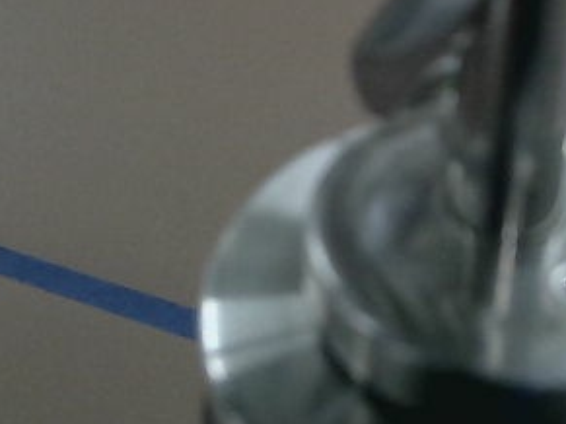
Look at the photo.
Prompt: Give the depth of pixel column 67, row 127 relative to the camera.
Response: Approx. 0.344 meters.

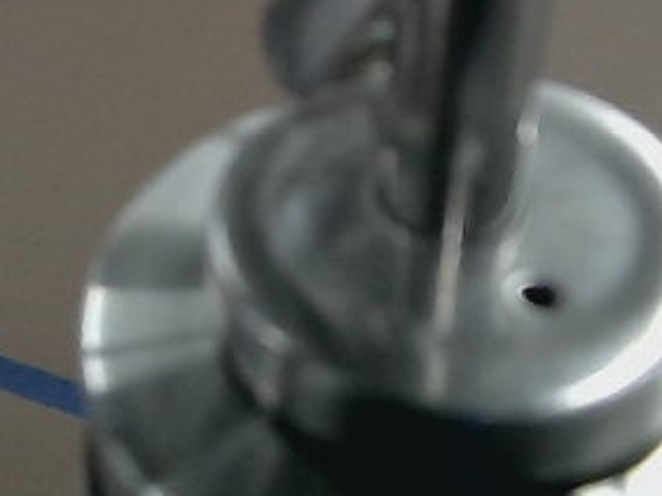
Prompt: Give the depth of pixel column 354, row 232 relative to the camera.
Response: Approx. 0.119 meters.

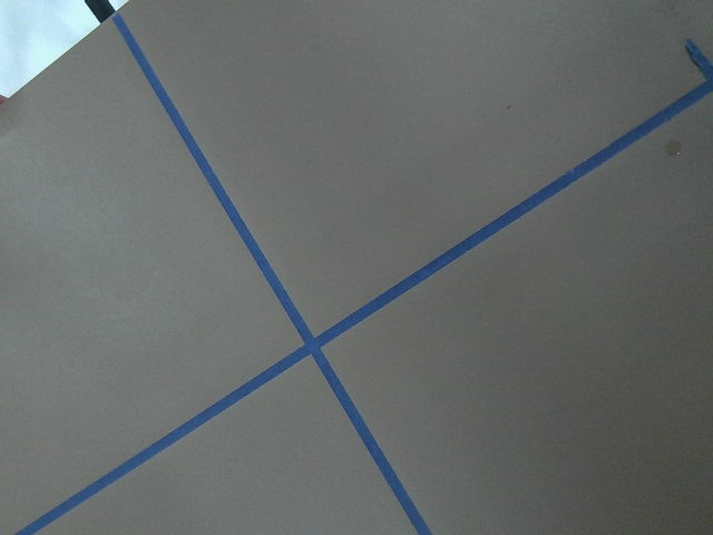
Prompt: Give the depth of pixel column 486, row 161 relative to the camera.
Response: Approx. 0.446 meters.

